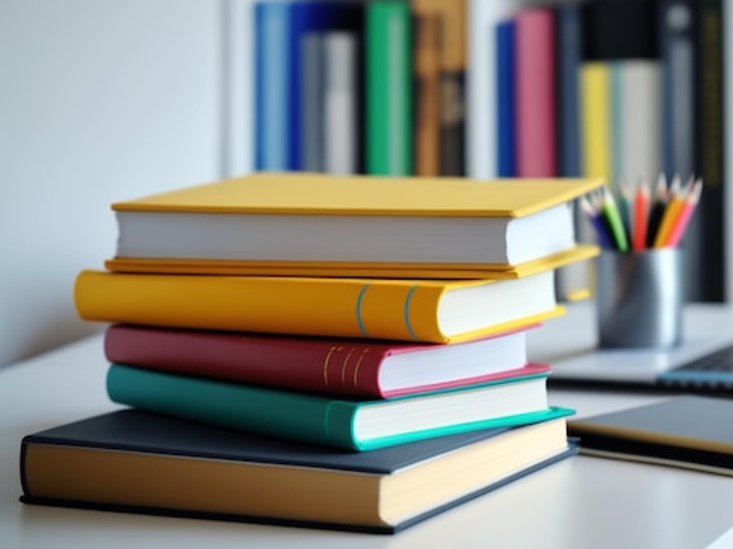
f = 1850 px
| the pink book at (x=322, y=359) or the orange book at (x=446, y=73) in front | The pink book |
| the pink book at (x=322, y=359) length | 0.20 meters |
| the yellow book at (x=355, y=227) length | 0.21 meters |
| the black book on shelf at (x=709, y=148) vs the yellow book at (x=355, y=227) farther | The black book on shelf |
